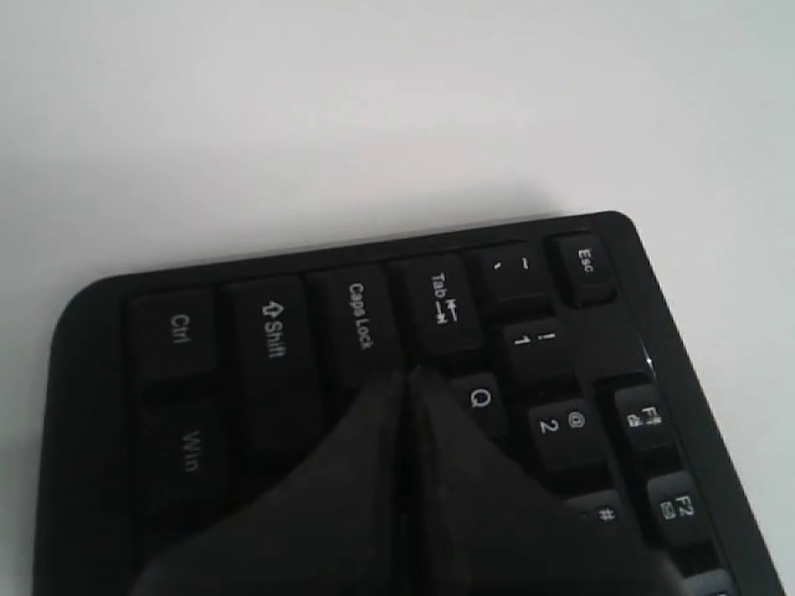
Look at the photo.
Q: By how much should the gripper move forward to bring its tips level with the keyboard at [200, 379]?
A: The keyboard at [200, 379]: 0.9 centimeters.
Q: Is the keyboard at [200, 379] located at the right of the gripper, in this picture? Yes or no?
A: No.
